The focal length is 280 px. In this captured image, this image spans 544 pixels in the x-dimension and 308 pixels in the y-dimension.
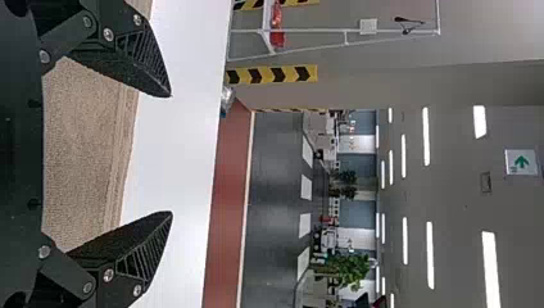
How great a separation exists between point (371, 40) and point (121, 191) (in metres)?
2.12

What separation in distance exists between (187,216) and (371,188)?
14.22 m

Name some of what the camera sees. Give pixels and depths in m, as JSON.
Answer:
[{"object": "towel", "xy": [82, 141], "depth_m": 0.234}]

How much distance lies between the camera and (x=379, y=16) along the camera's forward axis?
80.11 inches

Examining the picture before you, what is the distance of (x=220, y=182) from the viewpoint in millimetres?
2483

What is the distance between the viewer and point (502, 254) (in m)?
3.03

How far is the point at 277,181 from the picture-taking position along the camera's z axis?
4.42 meters

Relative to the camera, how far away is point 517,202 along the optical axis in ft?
9.10

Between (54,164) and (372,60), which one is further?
(372,60)

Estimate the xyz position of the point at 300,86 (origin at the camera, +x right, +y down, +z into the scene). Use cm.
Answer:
(20.5, -55.2, 232.0)

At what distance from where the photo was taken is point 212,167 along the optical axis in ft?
1.55

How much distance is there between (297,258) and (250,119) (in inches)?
162.39

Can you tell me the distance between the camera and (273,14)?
2.00 m

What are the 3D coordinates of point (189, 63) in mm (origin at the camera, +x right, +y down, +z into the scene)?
(-125, -128, 398)

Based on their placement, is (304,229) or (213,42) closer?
(213,42)

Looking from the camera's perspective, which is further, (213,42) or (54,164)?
(213,42)

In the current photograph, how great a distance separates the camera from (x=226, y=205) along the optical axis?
2607mm

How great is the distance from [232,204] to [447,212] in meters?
3.95
